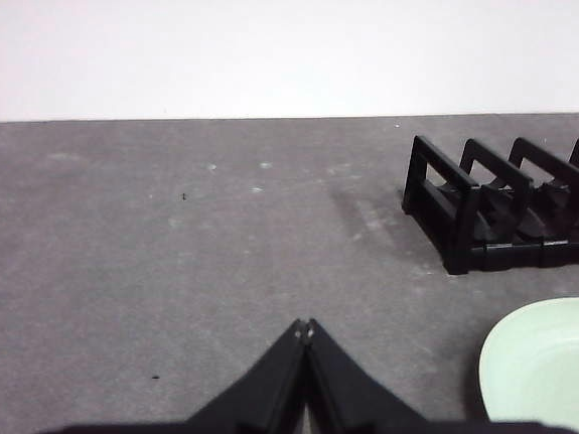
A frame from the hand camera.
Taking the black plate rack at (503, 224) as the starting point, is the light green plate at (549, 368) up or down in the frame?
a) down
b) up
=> a
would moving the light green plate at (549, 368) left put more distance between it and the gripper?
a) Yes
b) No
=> b
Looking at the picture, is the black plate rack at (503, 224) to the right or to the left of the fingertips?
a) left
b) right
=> b
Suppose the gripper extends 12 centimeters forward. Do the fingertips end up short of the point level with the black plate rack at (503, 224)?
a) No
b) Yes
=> b
